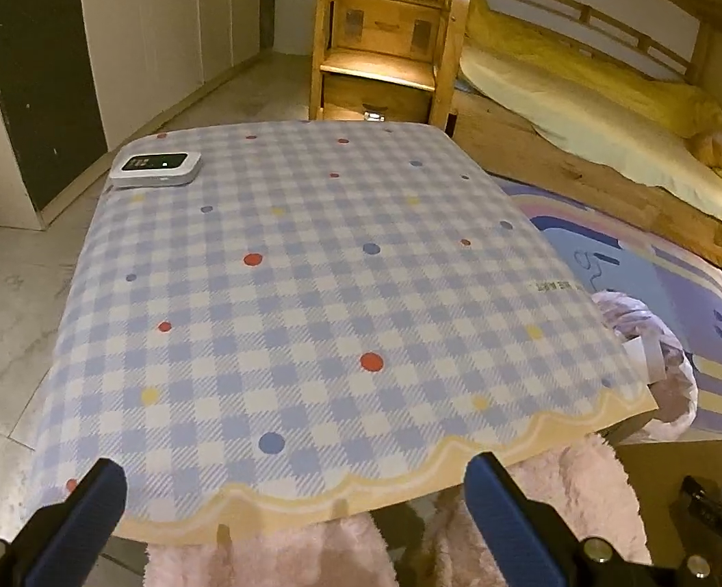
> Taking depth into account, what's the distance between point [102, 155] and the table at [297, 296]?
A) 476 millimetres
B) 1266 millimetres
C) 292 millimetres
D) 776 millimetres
B
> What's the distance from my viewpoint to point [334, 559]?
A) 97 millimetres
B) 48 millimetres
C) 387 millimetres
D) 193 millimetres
D
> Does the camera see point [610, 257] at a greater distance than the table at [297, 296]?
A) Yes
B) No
A
